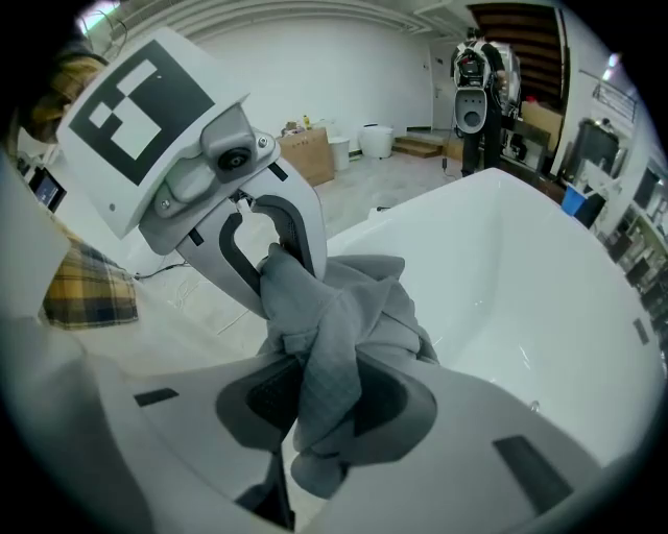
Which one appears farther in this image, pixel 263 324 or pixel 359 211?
pixel 359 211

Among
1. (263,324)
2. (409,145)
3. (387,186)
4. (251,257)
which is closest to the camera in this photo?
(263,324)

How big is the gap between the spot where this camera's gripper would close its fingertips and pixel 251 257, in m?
1.251

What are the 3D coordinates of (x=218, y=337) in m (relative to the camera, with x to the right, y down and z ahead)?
(-0.666, 0.412, 0.782)

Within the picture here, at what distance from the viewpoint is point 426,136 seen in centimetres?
216.1

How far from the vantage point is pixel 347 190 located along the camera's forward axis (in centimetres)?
158.5

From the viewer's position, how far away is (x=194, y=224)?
76mm

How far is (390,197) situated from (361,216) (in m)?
0.414

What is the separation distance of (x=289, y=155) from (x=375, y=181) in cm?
97.6

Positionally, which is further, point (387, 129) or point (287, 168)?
point (387, 129)

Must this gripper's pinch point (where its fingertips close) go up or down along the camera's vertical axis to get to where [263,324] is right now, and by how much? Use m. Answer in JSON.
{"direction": "down", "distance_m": 0.252}

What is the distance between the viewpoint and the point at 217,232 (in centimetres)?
8.3

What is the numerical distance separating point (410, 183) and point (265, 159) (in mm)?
1904

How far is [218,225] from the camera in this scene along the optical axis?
82mm

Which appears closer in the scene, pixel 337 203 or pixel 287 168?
pixel 287 168

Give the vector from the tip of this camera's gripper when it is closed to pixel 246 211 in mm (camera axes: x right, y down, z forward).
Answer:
(-1011, -752, 1627)

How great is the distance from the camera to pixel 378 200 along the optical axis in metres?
1.360

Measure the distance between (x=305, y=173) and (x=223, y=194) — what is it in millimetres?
1875

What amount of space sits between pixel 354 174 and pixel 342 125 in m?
1.020

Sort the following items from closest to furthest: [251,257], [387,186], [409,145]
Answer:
[251,257]
[387,186]
[409,145]

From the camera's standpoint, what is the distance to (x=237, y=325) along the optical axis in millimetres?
809

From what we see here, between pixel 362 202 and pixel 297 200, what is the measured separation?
1431mm

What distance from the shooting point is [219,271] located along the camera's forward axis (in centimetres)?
8.9

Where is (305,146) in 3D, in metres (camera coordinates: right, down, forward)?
(-0.265, -1.293, 1.418)

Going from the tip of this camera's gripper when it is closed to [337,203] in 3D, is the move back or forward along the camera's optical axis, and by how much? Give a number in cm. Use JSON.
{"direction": "forward", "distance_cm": 132.8}

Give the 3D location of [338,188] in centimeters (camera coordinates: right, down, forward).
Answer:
(9.3, -89.4, 164.4)

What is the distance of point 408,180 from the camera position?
60.40 inches
